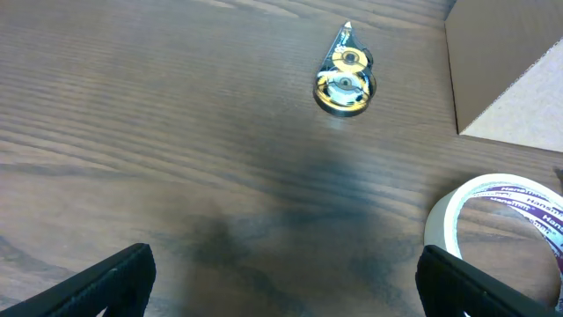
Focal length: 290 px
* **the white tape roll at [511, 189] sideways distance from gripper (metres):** 0.141 to the right
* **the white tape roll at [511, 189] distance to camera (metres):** 0.175
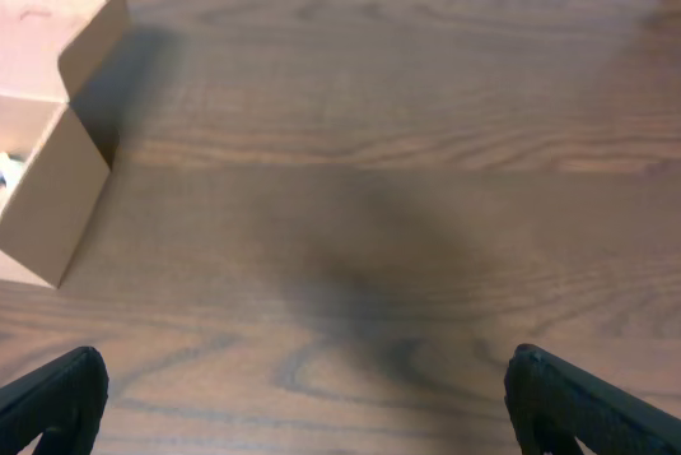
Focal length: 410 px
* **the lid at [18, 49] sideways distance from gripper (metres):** 0.264 to the left
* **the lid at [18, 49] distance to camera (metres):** 0.378
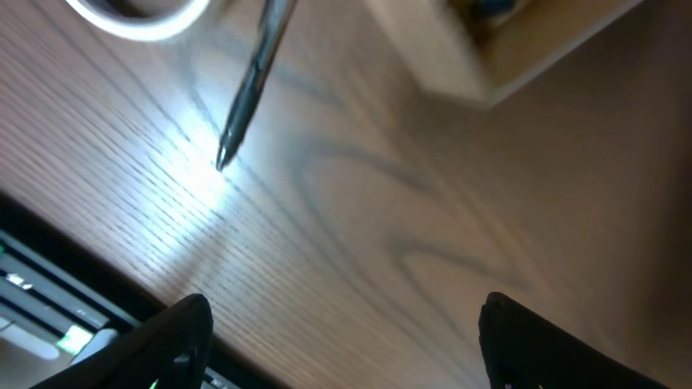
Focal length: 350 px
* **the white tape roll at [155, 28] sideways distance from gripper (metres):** 0.098 to the left
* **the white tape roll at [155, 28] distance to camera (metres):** 0.181
